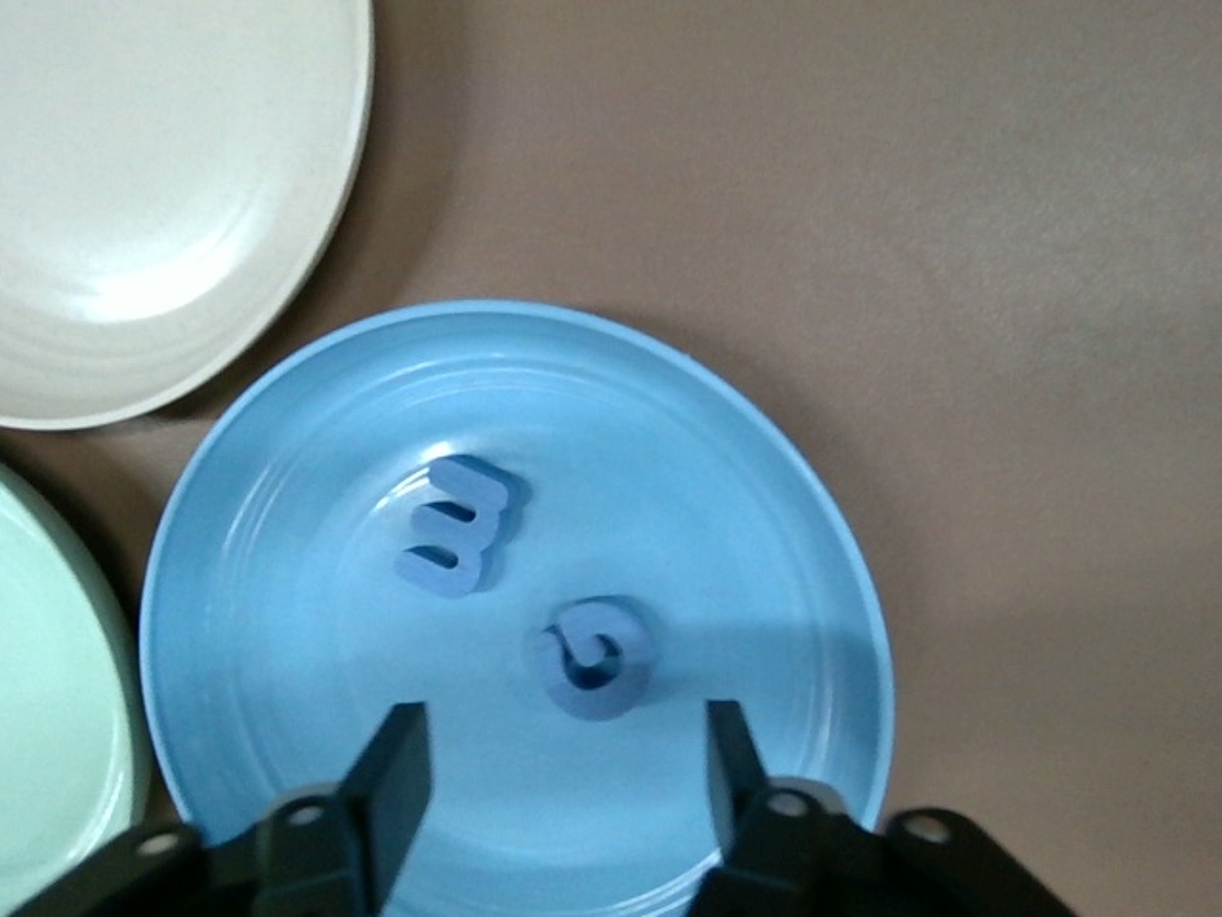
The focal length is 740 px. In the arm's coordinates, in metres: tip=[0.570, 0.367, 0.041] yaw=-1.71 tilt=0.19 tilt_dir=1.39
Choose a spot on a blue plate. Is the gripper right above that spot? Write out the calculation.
Blue plate: at (669, 501)
Spot straight below the gripper: (597, 672)
Offset right in the image ≈ 0.019 m
Offset up in the image ≈ 0.046 m
Image right, in the arm's axes = (cos(yaw), sin(yaw)) = (cos(-1.71), sin(-1.71)) = (-0.139, -0.990)
Image up, in the arm's axes = (-sin(yaw), cos(yaw)) = (0.990, -0.139)
Move = offset right × image right + offset up × image up = 0.019 × (-0.139, -0.990) + 0.046 × (0.990, -0.139) = (0.043, -0.025) m
Target = tip + move = (0.570, 0.367) + (0.043, -0.025) = (0.613, 0.342) m
Distance to move = √(0.043² + (-0.025)²) = 0.050 m
Lined up (within 0.02 m)? 0.050 ≥ 0.02, so no
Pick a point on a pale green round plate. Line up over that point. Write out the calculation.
Pale green round plate: at (73, 749)
Spot straight below the gripper: (597, 672)
Offset right in the image ≈ -0.172 m
Offset up in the image ≈ -0.037 m
Image right, in the arm's axes = (cos(yaw), sin(yaw)) = (cos(-1.71), sin(-1.71)) = (-0.139, -0.990)
Image up, in the arm's axes = (-sin(yaw), cos(yaw)) = (0.990, -0.139)
Move = offset right × image right + offset up × image up = -0.172 × (-0.139, -0.990) + (-0.037) × (0.990, -0.139) = (-0.013, 0.175) m
Target = tip + move = (0.570, 0.367) + (-0.013, 0.175) = (0.557, 0.542) m
Distance to move = √((-0.013)² + 0.175²) = 0.175 m
Lined up before the move (within 0.02 m)? 0.175 ≥ 0.02, so no
